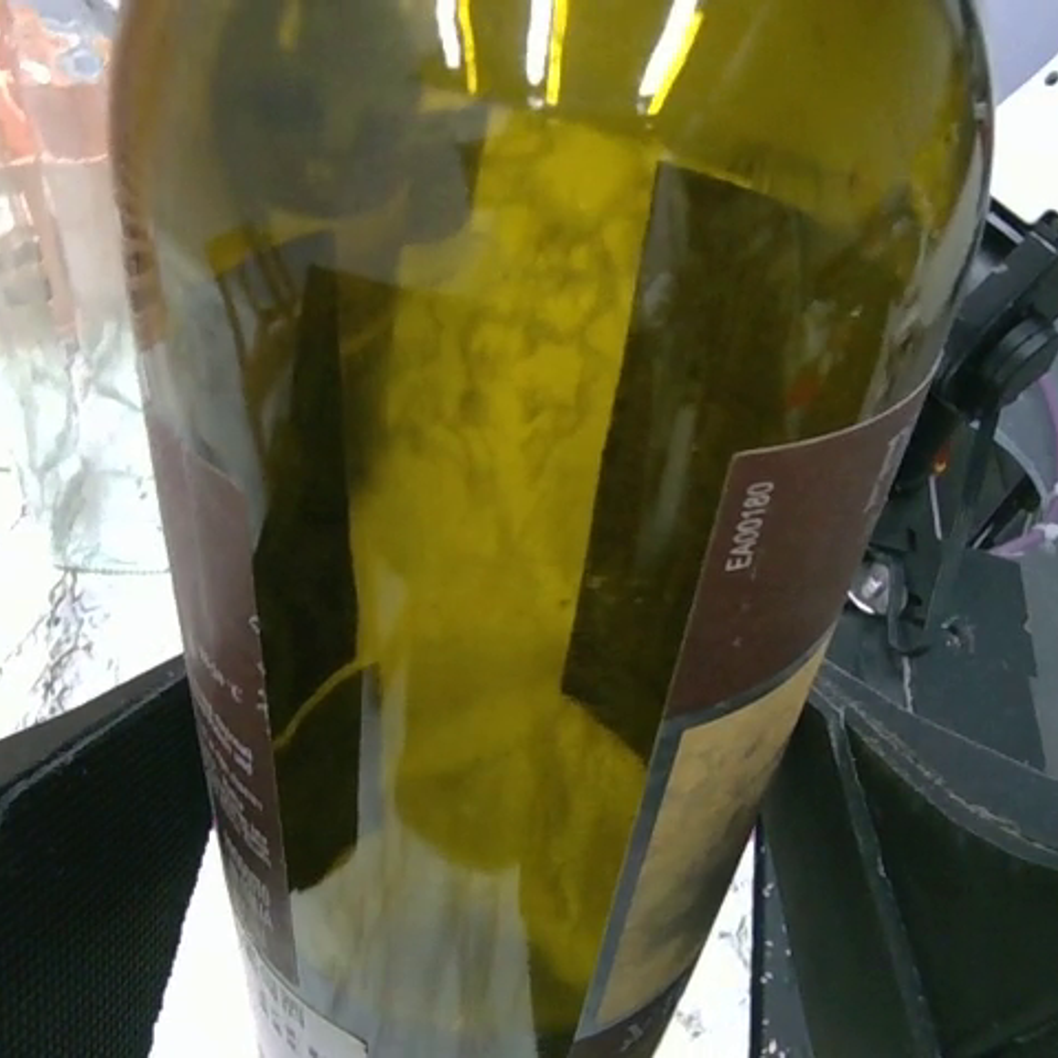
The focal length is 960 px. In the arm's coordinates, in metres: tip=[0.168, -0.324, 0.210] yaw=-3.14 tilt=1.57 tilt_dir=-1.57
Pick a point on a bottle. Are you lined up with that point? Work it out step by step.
Bottle: pixel (549, 241)
Where the gripper would land, going straight down: (406, 995)
Error right in the picture ~ -0.007 m (as if seen from straight overhead; perspective puts the point's pixel right of the landing spot)
Error up in the picture ~ -0.027 m (as if seen from straight overhead; perspective puts the point's pixel above the landing spot)
Picture right, in the arm's axes = (cos(yaw), sin(yaw)) = (cos(-3.14), sin(-3.14)) = (-1.000, -0.002)
Picture up, in the arm's axes = (-sin(yaw), cos(yaw)) = (0.002, -1.000)
Move = error right * picture right + error up * picture up = -0.007 * (-1.000, -0.002) + (-0.027) * (0.002, -1.000) = (0.007, 0.027) m
Goal = tip + move = (0.168, -0.324) + (0.007, 0.027) = (0.175, -0.297) m
Distance to move = sqrt(0.007**2 + 0.027**2) = 0.028 m
Lined up (within 0.02 m)? 0.028 >= 0.02, so no
